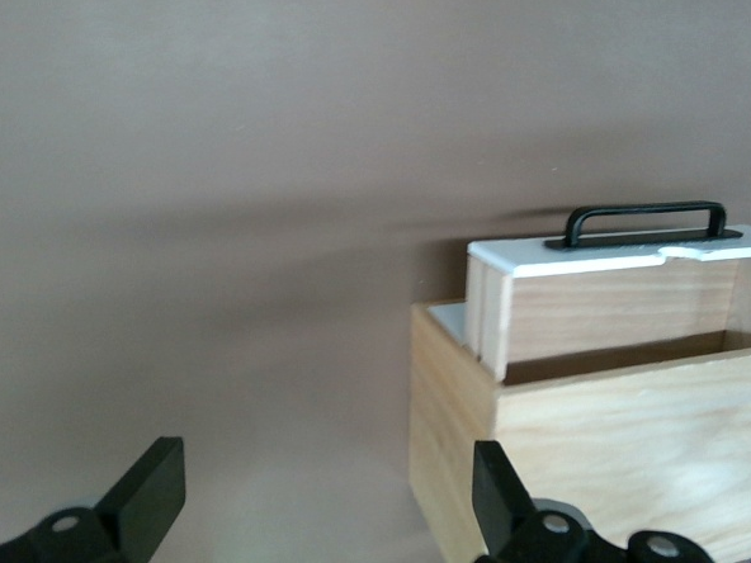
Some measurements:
Advance the TCP 500 mm along its approach direction: would it remain short of the spot seen at [613, 288]?
nope
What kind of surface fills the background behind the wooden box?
A plain, smooth greyish-brown surface
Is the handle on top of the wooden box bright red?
No, the handle is black.
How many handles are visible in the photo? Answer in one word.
One
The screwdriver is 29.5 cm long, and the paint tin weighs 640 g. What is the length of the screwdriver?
29.5 cm
What lateral correction lines the TCP up with the spot seen at [613, 288], in millimeters? Just the number. Positive means right.
256
